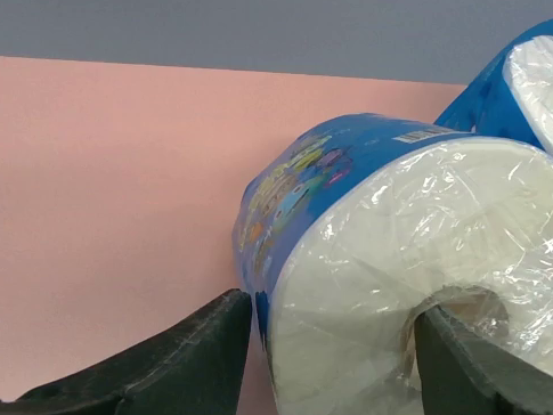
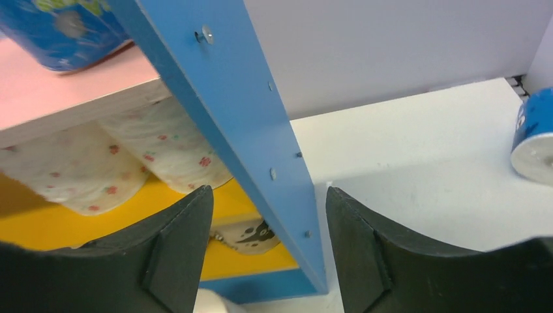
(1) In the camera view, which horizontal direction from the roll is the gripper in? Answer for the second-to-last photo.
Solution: left
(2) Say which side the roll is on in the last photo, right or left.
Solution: right
